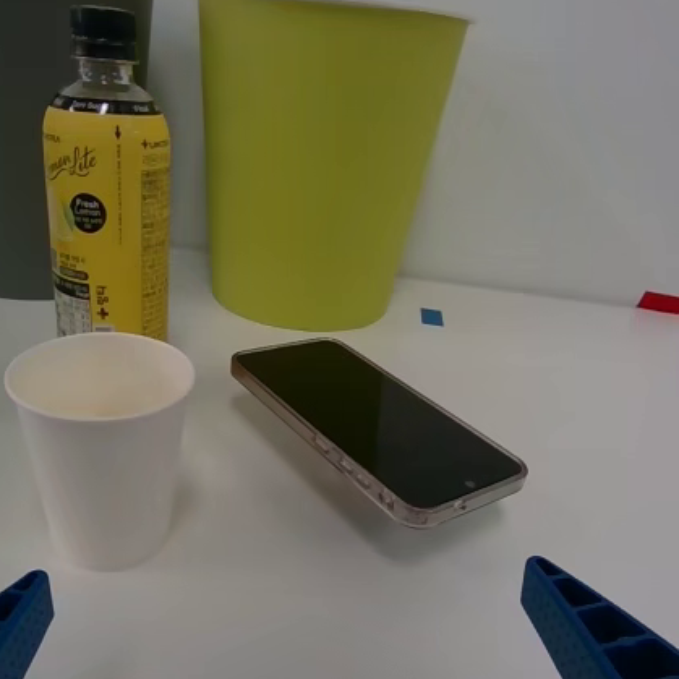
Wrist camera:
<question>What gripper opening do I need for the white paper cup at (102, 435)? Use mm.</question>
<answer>Best guess: 58 mm.</answer>
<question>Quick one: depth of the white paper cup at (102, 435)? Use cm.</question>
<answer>It's 22.4 cm away.</answer>
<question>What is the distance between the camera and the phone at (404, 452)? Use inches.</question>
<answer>Looks like 11.9 in.</answer>
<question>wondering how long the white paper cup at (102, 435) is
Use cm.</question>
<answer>9.7 cm.</answer>
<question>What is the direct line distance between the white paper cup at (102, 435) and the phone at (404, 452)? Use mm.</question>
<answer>Roughly 144 mm in a straight line.</answer>
